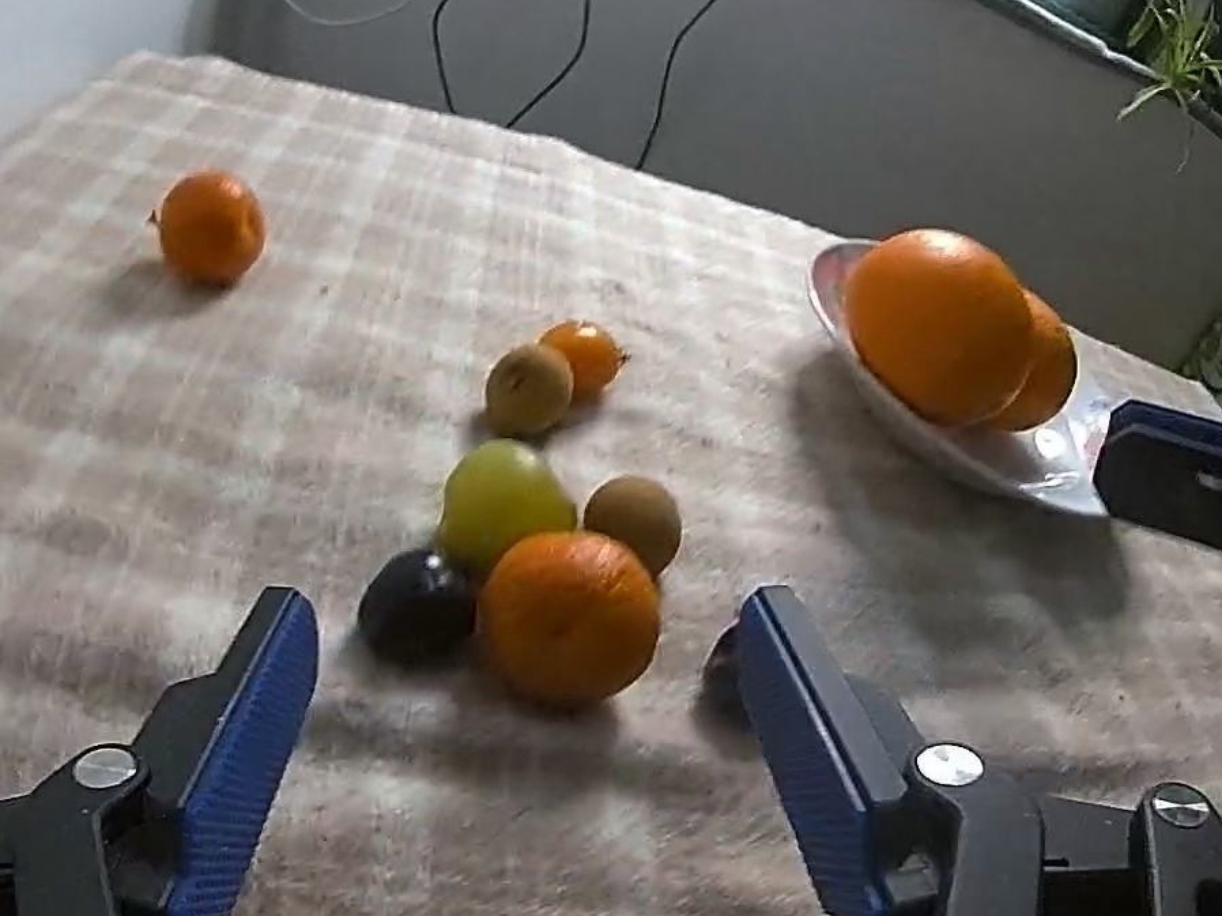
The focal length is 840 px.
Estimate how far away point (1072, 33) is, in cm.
63.1
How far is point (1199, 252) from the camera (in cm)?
77.0
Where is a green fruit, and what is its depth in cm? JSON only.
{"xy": [502, 490], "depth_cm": 19.8}
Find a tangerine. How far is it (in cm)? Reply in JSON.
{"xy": [940, 324], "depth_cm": 25.3}
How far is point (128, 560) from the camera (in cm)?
17.5
